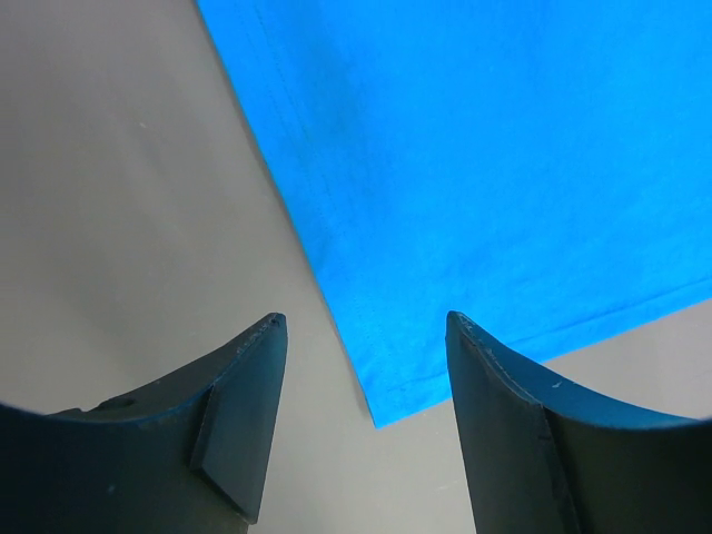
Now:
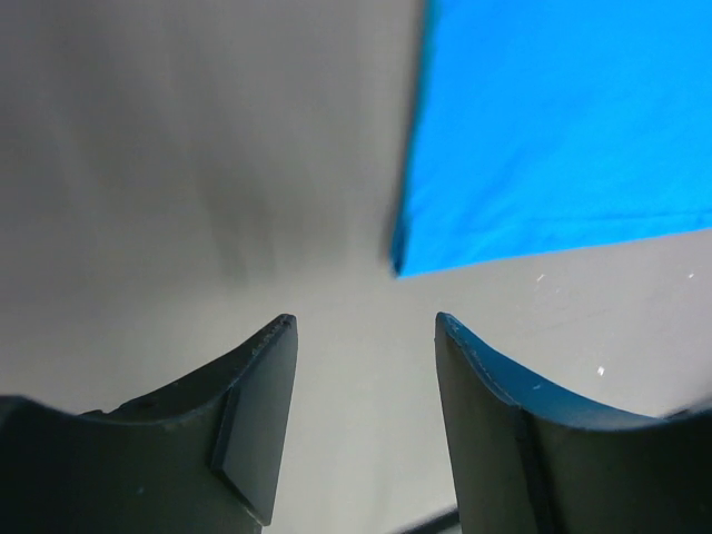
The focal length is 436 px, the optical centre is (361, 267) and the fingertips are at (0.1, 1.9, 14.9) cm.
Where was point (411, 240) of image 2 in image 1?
[374, 398]
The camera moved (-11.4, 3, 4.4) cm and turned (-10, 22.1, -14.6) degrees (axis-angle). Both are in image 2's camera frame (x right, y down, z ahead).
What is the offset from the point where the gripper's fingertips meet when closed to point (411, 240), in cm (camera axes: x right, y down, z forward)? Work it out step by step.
Same point in image 1: (374, 398)
Lens distortion: small
With the camera's turn undone = (374, 398) rotated by (10, -22.1, 14.6) degrees = (177, 302)
Disparity in x = 177 - 411 = -234 px
Pixels from centre = 177 - 361 = -184 px
Depth = (focal length * move right - pixels from centre * move ahead) / disparity = (436 * (-11.4) - (-184) * 4.4) / (-234) = (-4970.4 - (-809.6)) / (-234) = -4160.8 / (-234) = 17.8 cm
Right of the camera = (x - centre x) * depth / focal length = (411 - 361) * 17.8 / 436 = 2.0 cm
Down from the camera = (y - centre y) * depth / focal length = (240 - 267) * 17.8 / 436 = -1.1 cm
Offset = (right, down, depth) - fingertips = (2.0, -1.1, 17.8) - (0.1, 1.9, 14.9) = (1.9, -3.0, 2.9) cm
Between the fingers? no
